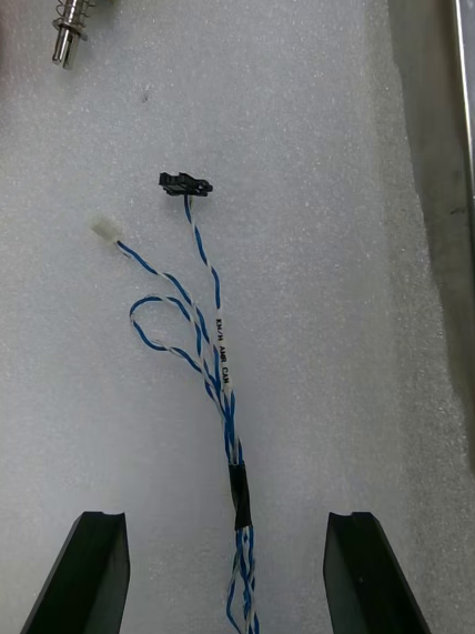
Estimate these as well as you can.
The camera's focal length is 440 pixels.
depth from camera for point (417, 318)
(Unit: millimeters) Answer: 130 mm
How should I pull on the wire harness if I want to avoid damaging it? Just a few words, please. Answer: Gently, without yanking the thin wires
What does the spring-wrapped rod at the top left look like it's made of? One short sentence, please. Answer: It looks like it's made of shiny metal.
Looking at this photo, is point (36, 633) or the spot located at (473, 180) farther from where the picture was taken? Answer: the spot located at (473, 180)
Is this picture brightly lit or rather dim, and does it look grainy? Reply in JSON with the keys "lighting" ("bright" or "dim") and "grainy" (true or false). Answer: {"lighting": "dim", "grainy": true}
